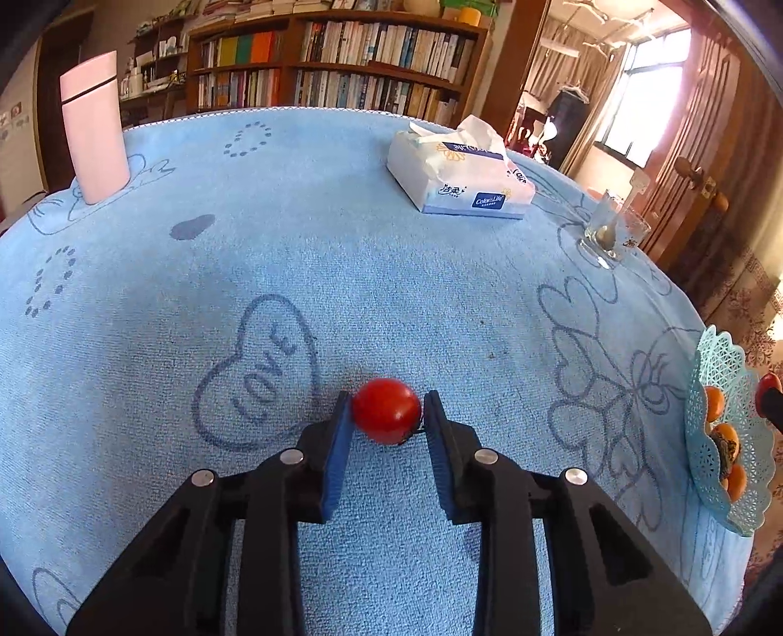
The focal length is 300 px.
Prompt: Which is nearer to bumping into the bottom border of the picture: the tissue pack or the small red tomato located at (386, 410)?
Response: the small red tomato

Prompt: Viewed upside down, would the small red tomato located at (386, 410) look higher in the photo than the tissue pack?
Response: yes

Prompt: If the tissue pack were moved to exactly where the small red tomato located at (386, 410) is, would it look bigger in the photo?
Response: yes

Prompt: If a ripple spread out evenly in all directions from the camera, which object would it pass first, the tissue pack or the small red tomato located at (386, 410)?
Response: the small red tomato

